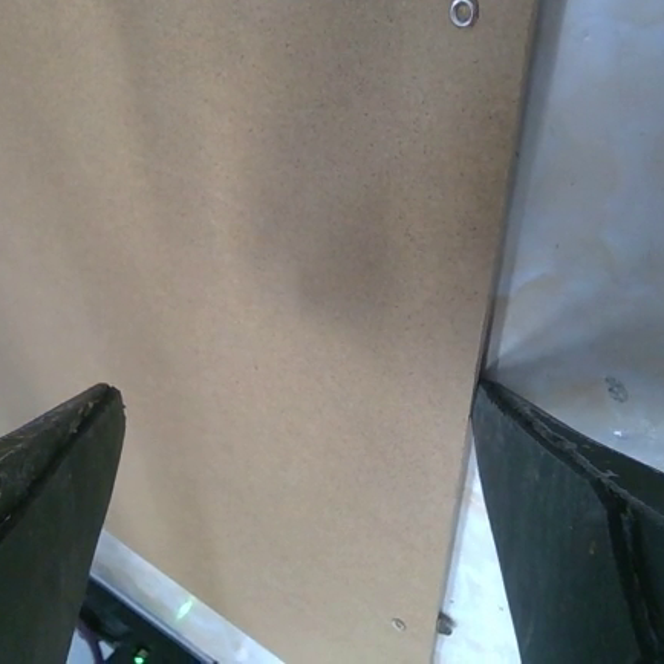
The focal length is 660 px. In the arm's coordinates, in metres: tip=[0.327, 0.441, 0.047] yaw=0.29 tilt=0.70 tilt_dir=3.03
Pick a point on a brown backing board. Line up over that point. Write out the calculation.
Brown backing board: pixel (176, 124)
Spot straight below the gripper: (354, 342)
Error right in the image ≈ -0.052 m
Error up in the image ≈ 0.044 m
Image right, in the arm's axes = (cos(yaw), sin(yaw)) = (cos(0.29), sin(0.29)) = (0.958, 0.286)
Image up, in the arm's axes = (-sin(yaw), cos(yaw)) = (-0.286, 0.958)
Move = error right × image right + error up × image up = -0.052 × (0.958, 0.286) + 0.044 × (-0.286, 0.958) = (-0.062, 0.027) m
New position = tip + move = (0.327, 0.441) + (-0.062, 0.027) = (0.265, 0.468) m
Length of the move = √((-0.062)² + 0.027²) = 0.068 m
Already lined up (within 0.02 m)? 0.068 ≥ 0.02, so no
